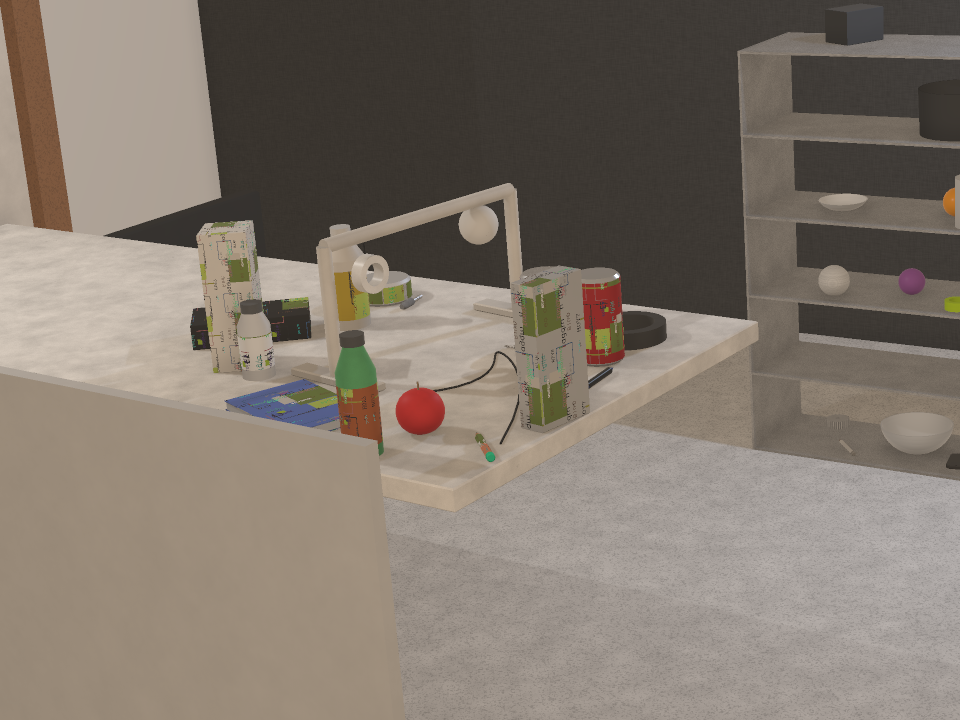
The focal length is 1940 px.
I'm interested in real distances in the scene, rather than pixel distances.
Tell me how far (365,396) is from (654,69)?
9.895 feet

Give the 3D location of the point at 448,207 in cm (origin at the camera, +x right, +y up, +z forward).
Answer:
(-4.4, 21.3, 271.2)

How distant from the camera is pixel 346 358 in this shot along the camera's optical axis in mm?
2311

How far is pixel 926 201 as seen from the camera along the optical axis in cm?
419.0

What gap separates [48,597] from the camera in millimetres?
2510

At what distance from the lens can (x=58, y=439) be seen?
2.399m

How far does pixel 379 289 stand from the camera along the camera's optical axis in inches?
103.55

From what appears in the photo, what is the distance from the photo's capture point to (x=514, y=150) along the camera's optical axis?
18.019 ft

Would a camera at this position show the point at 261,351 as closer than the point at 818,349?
Yes

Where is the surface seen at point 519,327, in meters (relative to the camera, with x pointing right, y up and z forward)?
(0.048, 0.039, 2.355)

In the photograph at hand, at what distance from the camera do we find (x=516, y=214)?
2.810 m

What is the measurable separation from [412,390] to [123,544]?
0.401 m

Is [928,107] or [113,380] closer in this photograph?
[113,380]

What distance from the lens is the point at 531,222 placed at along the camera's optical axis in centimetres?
553.3

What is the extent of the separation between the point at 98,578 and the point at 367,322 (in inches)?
24.89

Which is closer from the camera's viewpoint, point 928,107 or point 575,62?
point 928,107

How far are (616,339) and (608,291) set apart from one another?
0.069 metres

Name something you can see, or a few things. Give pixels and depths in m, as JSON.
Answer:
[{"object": "box", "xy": [550, 348], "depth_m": 2.362}]
